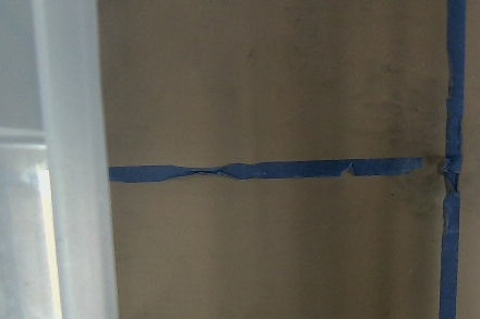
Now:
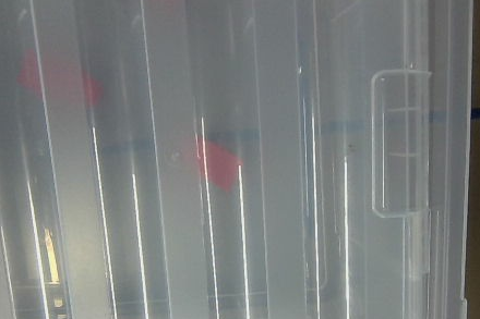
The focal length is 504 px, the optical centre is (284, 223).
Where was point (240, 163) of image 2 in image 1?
out of view
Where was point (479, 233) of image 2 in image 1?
out of view
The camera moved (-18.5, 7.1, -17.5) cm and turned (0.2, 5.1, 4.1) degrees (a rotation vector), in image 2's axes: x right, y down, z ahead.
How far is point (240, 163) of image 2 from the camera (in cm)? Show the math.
Same point in image 1: out of view, so can't triangulate
Depth ≈ 36.5 cm
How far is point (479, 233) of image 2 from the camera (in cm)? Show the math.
Same point in image 1: out of view, so can't triangulate
Depth ≈ 49.8 cm
